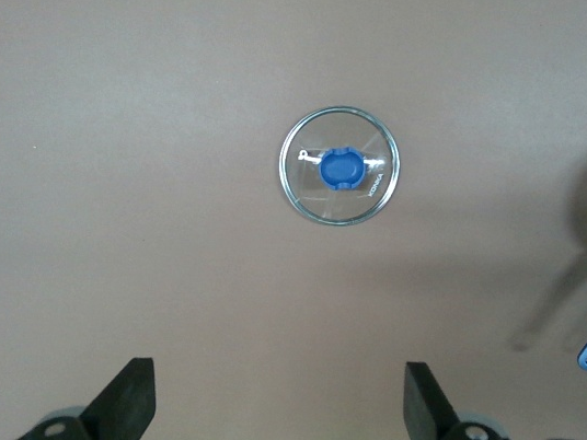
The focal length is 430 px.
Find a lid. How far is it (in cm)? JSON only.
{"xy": [338, 160], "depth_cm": 56.3}
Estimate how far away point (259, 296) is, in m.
0.658
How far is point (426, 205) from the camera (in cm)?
63.0
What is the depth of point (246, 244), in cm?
64.3
